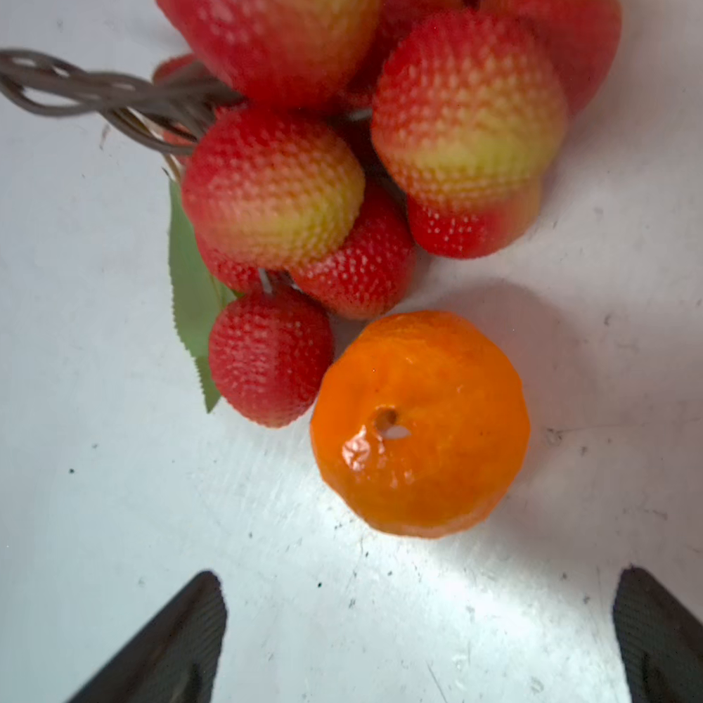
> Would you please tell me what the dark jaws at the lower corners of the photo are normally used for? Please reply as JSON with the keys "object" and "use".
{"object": "gripper jaws", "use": "grasping and holding objects"}
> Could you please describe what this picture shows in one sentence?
A shiny orange citrus fruit, possibly artificial, sits beside a bunch of bumpy red and yellow lychee-like fruits with a twisted brown stem and a green leaf on a scuffed pale grey surface, with two dark gripper tips at the bottom edge.
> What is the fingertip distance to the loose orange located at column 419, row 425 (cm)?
3.2cm
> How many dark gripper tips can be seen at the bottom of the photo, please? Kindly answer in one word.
Two
